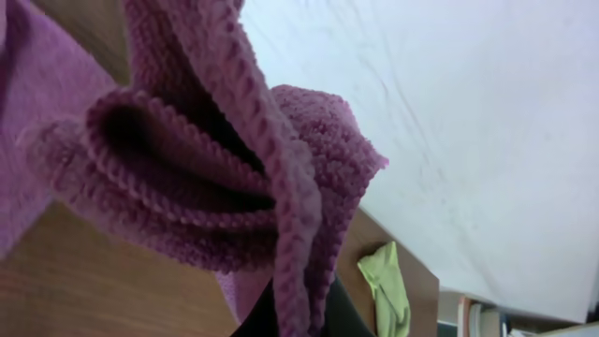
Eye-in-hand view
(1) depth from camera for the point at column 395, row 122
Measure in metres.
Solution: Approx. 0.390m
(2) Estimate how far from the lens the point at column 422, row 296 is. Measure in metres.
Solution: Approx. 0.825m
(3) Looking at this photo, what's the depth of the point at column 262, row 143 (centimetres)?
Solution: Approx. 7.7cm
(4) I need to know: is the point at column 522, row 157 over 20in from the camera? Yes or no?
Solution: No
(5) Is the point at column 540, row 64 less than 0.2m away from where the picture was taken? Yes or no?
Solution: No
